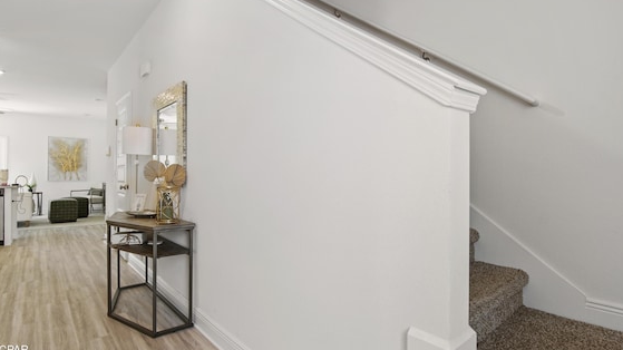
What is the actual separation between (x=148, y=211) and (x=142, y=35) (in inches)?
81.9

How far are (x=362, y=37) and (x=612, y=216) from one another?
1.41m

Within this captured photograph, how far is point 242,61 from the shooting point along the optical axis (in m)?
2.09

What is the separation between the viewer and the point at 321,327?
4.90ft

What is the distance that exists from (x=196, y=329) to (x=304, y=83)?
1.89 metres

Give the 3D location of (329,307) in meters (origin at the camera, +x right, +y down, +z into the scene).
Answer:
(0.07, 0.53, 1.46)

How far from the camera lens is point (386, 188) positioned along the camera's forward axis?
1.23 meters

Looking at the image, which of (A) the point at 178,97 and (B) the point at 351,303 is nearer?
(B) the point at 351,303

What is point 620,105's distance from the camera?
1594 millimetres

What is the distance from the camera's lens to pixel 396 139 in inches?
46.9

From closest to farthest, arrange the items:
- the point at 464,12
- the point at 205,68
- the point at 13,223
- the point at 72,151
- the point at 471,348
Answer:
the point at 471,348, the point at 464,12, the point at 205,68, the point at 13,223, the point at 72,151

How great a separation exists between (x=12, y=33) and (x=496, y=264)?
551 centimetres

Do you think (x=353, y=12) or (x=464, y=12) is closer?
(x=464, y=12)

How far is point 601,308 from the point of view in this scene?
1.64m

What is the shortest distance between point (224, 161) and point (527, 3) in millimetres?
1904

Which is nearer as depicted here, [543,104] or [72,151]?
[543,104]

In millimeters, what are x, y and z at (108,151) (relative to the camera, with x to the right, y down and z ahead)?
(-3047, -364, 5488)

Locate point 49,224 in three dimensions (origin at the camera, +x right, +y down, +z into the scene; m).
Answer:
(-5.64, 1.06, 7.92)

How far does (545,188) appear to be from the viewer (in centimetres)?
185

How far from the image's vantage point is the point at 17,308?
2.95 meters

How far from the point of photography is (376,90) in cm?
126

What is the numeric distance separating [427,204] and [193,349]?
6.09 ft

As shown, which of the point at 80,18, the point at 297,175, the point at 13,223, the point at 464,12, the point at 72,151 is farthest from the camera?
the point at 72,151
